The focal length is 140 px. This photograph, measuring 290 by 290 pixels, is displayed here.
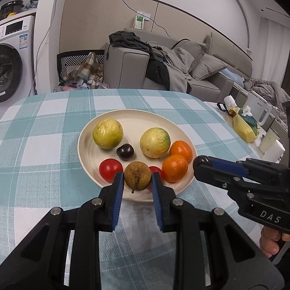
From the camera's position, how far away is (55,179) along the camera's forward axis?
6.39 inches

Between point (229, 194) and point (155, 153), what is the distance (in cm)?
12.3

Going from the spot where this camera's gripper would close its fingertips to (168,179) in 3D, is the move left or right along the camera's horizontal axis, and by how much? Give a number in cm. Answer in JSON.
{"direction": "right", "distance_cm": 4.2}

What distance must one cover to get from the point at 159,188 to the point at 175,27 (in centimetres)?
189.0

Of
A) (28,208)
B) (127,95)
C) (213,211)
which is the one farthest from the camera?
(127,95)

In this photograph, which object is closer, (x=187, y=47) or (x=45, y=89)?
(x=45, y=89)

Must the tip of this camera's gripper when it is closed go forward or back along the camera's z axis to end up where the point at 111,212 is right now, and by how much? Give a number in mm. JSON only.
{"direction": "back", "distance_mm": 58}

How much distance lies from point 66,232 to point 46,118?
0.277m

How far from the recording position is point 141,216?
0.160 meters

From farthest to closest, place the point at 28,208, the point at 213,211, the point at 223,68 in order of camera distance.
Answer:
1. the point at 223,68
2. the point at 28,208
3. the point at 213,211

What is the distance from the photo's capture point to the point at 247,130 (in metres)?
0.515

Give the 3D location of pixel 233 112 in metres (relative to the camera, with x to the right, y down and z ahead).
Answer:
(0.505, -0.177, 0.646)

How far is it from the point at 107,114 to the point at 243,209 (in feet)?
0.855

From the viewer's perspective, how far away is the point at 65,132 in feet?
0.762

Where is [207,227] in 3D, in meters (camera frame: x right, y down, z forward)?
(0.039, 0.050, 0.066)

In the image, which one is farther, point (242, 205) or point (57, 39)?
point (57, 39)

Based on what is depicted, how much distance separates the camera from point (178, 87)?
973 millimetres

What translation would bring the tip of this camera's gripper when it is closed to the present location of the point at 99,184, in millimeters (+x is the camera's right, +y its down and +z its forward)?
(-44, 16, 18)

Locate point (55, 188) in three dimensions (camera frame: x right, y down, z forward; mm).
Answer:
(-123, 62, 154)

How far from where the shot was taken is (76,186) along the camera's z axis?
16.7cm

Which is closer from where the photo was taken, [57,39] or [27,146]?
[27,146]

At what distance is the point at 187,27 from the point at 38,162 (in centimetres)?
202.2

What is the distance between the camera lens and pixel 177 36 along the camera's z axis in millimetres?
1311

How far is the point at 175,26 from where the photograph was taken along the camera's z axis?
119.0 centimetres

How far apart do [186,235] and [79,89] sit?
139.4 centimetres

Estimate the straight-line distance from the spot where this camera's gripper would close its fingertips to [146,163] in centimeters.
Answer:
9.1

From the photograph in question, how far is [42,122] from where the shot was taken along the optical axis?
233mm
